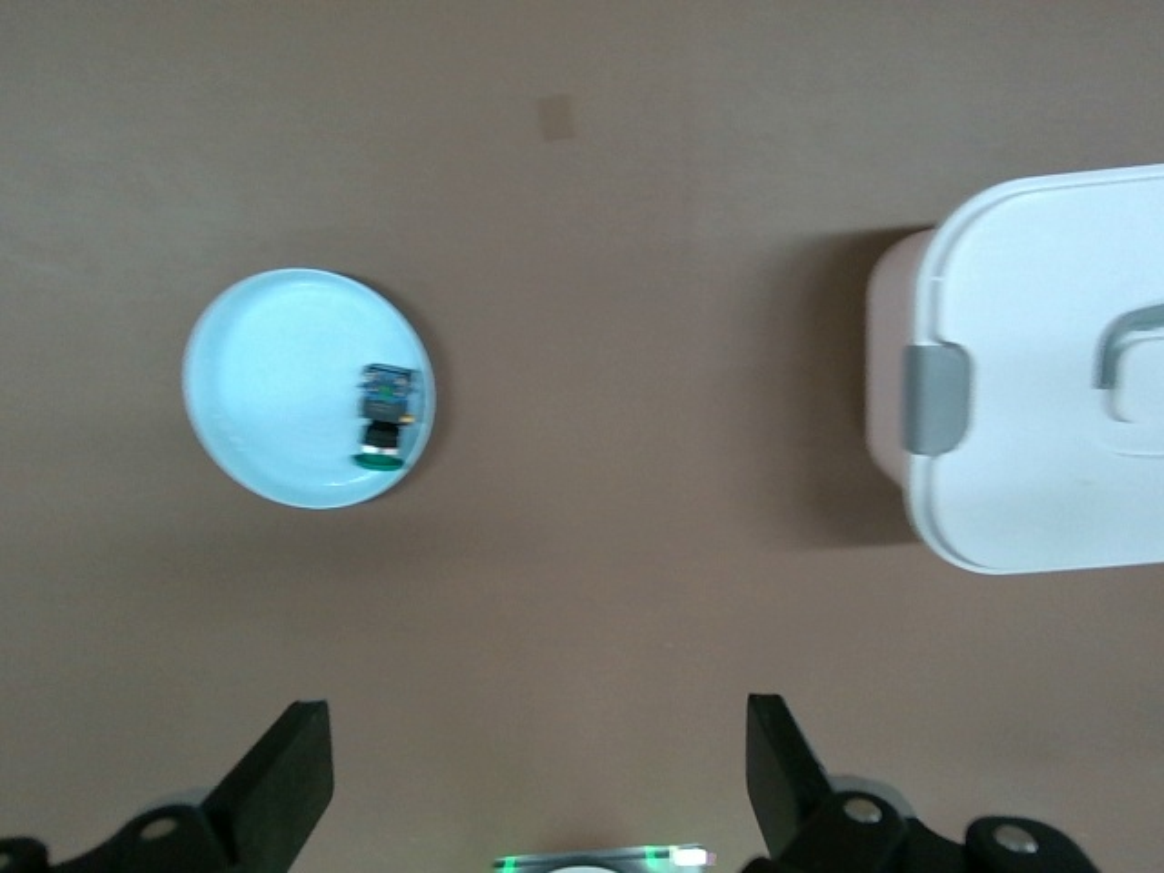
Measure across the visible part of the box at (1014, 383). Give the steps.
True span ≈ 23.3 cm
Opposite edges: (1014, 180), (1014, 573)
Span in pixels = 573 - 180 = 393 px
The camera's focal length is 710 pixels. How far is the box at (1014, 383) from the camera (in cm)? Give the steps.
Depth = focal length × true span / span in pixels = 710 × 23.3 / 393 = 42.1 cm
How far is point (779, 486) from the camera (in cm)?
58.1
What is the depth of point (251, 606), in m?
0.597
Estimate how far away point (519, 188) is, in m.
0.522
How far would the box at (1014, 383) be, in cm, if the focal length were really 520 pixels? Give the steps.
Depth = focal length × true span / span in pixels = 520 × 23.3 / 393 = 30.8 cm
